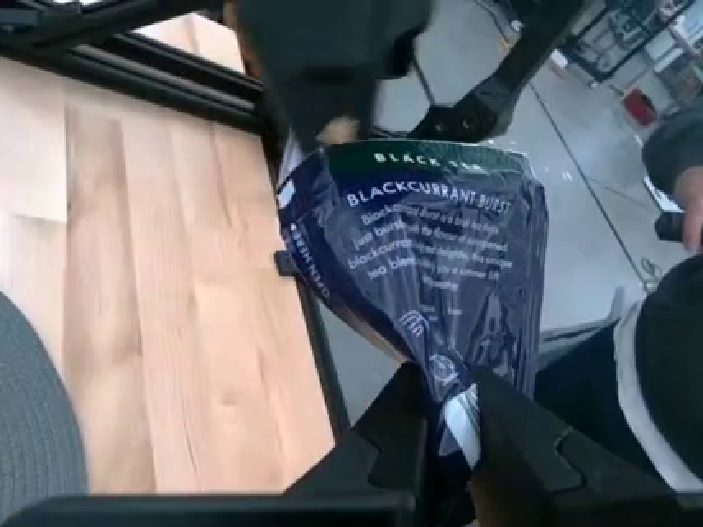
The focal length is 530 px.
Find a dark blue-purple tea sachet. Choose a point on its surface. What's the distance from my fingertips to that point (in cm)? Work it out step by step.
Where the fingertips would meet: at (447, 393), depth ≈ 11.0 cm
Dark blue-purple tea sachet: at (414, 215), depth ≈ 11.2 cm
Forward = object depth - fingertip depth = 11.2 - 11.0 = 0.2 cm
Right of the fingertips ≈ -0.7 cm
Down from the fingertips ≈ -3.7 cm
Total distance = sqrt(forward^2 + right^2 + down^2) = sqrt(0.2^2 + (-0.7)^2 + (-3.7)^2) = 3.8 cm
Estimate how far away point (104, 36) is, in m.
0.457
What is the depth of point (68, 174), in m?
0.423
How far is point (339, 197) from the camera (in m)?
0.112
